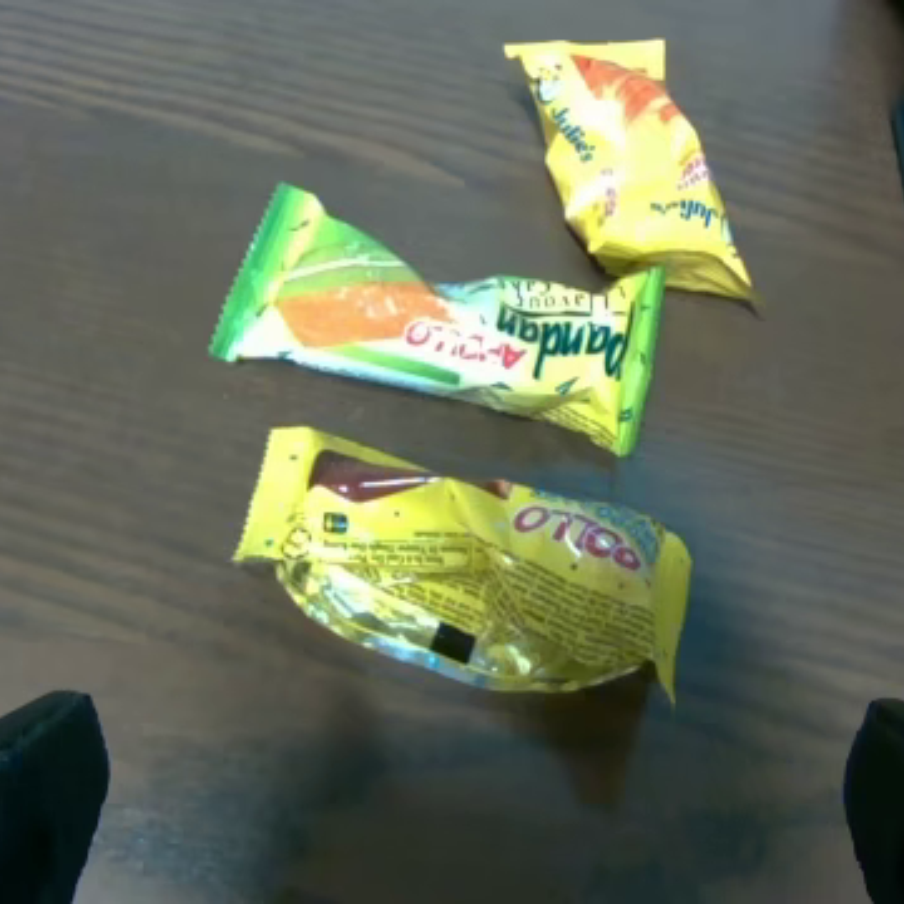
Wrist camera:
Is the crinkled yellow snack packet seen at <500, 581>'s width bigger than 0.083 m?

no

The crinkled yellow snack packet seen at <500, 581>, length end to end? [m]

approximately 0.103 m

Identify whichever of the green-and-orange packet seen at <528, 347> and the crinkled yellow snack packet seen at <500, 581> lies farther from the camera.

the green-and-orange packet

